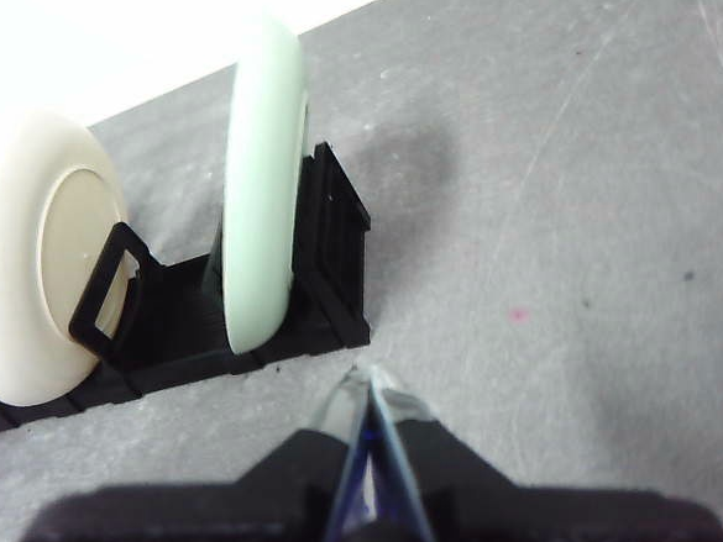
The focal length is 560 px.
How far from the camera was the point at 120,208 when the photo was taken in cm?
42.9

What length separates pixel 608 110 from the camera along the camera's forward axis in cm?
39.3

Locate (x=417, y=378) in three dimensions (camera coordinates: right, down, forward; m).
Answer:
(0.032, 0.062, 0.319)

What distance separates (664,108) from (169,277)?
388mm

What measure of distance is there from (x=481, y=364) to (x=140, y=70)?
671 millimetres

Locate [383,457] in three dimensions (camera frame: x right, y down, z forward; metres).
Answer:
(0.004, 0.034, 0.102)

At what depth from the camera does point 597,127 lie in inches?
15.24

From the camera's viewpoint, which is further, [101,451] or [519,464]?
[101,451]

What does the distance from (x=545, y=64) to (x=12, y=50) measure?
0.690 metres

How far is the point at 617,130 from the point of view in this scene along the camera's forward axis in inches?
14.85

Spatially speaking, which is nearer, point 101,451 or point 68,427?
point 101,451

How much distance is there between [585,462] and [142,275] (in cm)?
34.8

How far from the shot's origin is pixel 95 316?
0.379 m

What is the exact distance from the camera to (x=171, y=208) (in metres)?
0.564

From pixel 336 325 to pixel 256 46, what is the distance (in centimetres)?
16.1

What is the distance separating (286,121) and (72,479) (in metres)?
0.287

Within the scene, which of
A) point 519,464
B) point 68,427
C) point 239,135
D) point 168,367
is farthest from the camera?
point 68,427

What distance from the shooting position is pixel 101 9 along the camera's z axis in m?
0.706

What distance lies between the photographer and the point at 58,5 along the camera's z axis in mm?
703

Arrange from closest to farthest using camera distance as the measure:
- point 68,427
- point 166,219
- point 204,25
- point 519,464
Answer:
point 519,464 → point 68,427 → point 166,219 → point 204,25

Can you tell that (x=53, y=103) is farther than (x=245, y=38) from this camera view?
Yes

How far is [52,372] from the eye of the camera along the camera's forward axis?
34.6cm

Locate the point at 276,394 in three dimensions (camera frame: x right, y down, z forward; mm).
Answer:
(-54, 79, 355)
